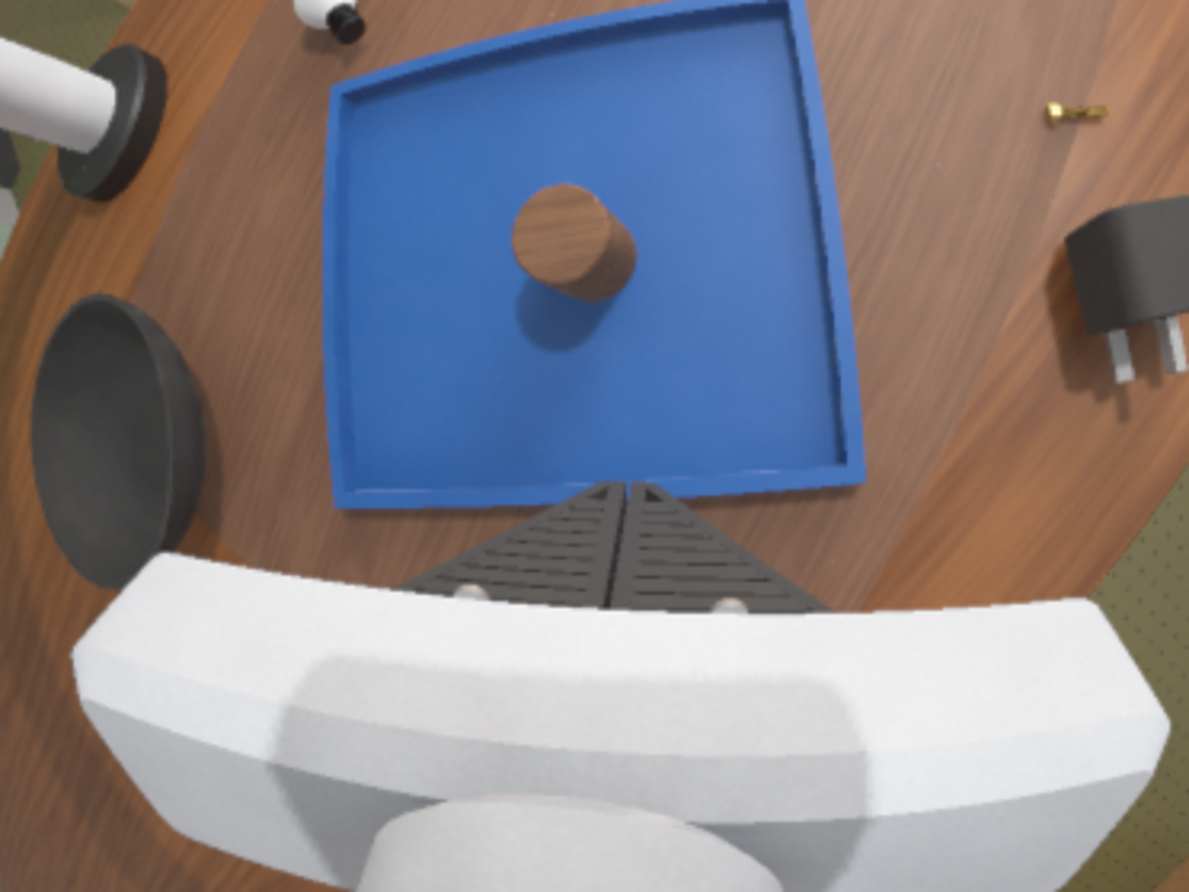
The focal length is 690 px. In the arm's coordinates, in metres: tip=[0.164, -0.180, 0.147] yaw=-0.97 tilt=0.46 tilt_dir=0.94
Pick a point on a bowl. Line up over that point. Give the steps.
Bowl: at (116, 439)
Where the gripper would land: (690, 466)
Offset right in the picture ≈ -0.289 m
Offset up in the picture ≈ -0.012 m, after correcting for the viewing angle (in raw pixels, the point is above the landing spot)
Picture right, in the arm's axes = (cos(yaw), sin(yaw)) = (cos(-0.97), sin(-0.97)) = (0.565, -0.825)
Picture up, in the arm's axes = (-sin(yaw), cos(yaw)) = (0.825, 0.565)
Move = offset right × picture right + offset up × picture up = -0.289 × (0.565, -0.825) + (-0.012) × (0.825, 0.565) = (-0.173, 0.232) m
New position = tip + move = (0.164, -0.180) + (-0.173, 0.232) = (-0.009, 0.052) m
Distance to move = √((-0.173)² + 0.232²) = 0.289 m
Lined up to begin with (within 0.02 m)? 0.289 ≥ 0.02, so no
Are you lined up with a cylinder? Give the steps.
Cylinder: at (573, 244)
Where the gripper would land: (690, 466)
Offset right in the picture ≈ -0.030 m
Offset up in the picture ≈ 0.064 m
Picture right, in the arm's axes = (cos(yaw), sin(yaw)) = (cos(-0.97), sin(-0.97)) = (0.565, -0.825)
Picture up, in the arm's axes = (-sin(yaw), cos(yaw)) = (0.825, 0.565)
Move = offset right × picture right + offset up × picture up = -0.030 × (0.565, -0.825) + 0.064 × (0.825, 0.565) = (0.036, 0.061) m
New position = tip + move = (0.164, -0.180) + (0.036, 0.061) = (0.200, -0.119) m
Distance to move = √(0.036² + 0.061²) = 0.071 m
Lined up (within 0.02 m)? 0.071 ≥ 0.02, so no
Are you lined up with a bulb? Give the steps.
Bulb: at (330, 4)
Where the gripper would land: (690, 466)
Offset right in the picture ≈ -0.153 m
Offset up in the picture ≈ 0.178 m
Picture right, in the arm's axes = (cos(yaw), sin(yaw)) = (cos(-0.97), sin(-0.97)) = (0.565, -0.825)
Picture up, in the arm's axes = (-sin(yaw), cos(yaw)) = (0.825, 0.565)
Move = offset right × picture right + offset up × picture up = -0.153 × (0.565, -0.825) + 0.178 × (0.825, 0.565) = (0.060, 0.227) m
New position = tip + move = (0.164, -0.180) + (0.060, 0.227) = (0.224, 0.047) m
Distance to move = √(0.060² + 0.227²) = 0.235 m
Lined up (within 0.02 m)? 0.235 ≥ 0.02, so no
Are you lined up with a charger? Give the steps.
Charger: at (1142, 276)
Where the gripper would land: (690, 466)
Offset right in the picture ≈ 0.133 m
Offset up in the picture ≈ 0.059 m
Picture right, in the arm's axes = (cos(yaw), sin(yaw)) = (cos(-0.97), sin(-0.97)) = (0.565, -0.825)
Picture up, in the arm's axes = (-sin(yaw), cos(yaw)) = (0.825, 0.565)
Move = offset right × picture right + offset up × picture up = 0.133 × (0.565, -0.825) + 0.059 × (0.825, 0.565) = (0.124, -0.076) m
New position = tip + move = (0.164, -0.180) + (0.124, -0.076) = (0.288, -0.256) m
Distance to move = √(0.124² + (-0.076)²) = 0.145 m
Lined up (within 0.02 m)? 0.145 ≥ 0.02, so no
